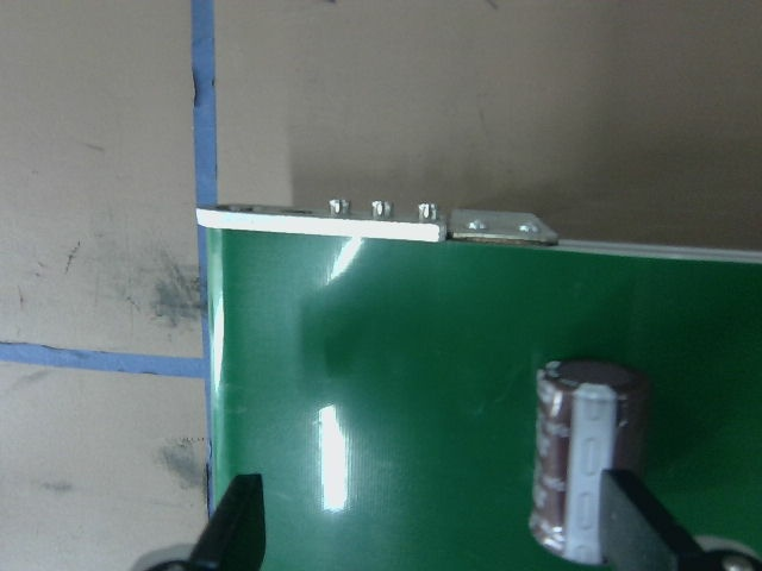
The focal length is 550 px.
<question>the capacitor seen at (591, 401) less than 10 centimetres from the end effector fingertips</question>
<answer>yes</answer>
